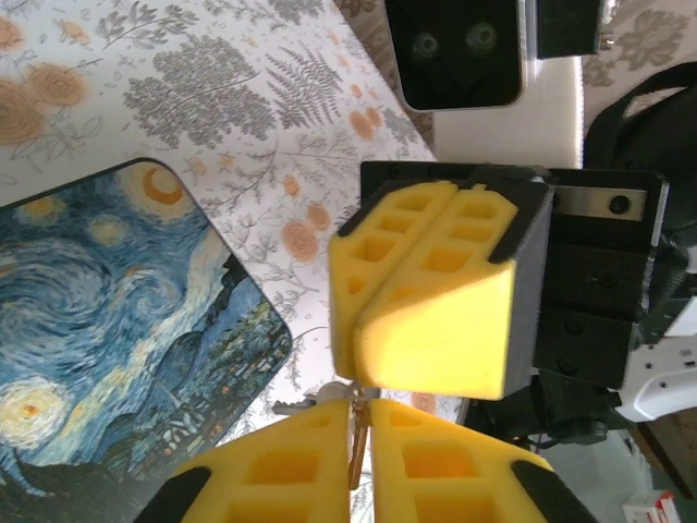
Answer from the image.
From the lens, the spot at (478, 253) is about 96 millimetres away.
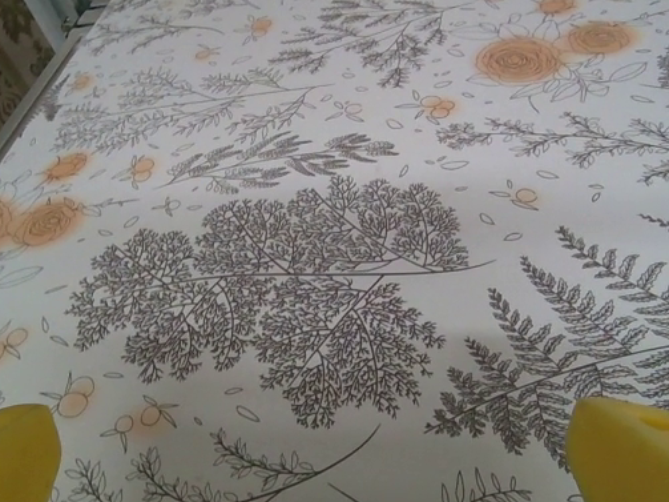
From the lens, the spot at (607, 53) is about 252 millimetres away.
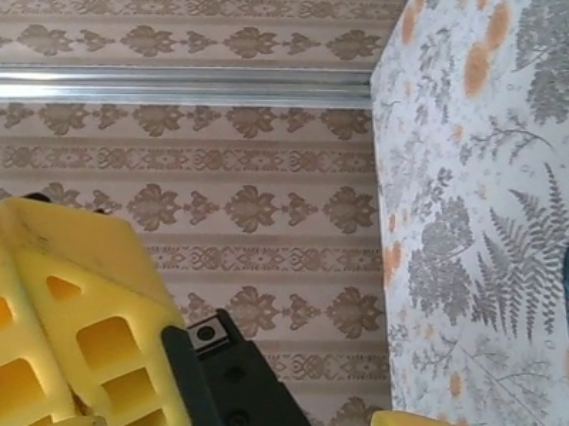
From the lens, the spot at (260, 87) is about 801 millimetres away.
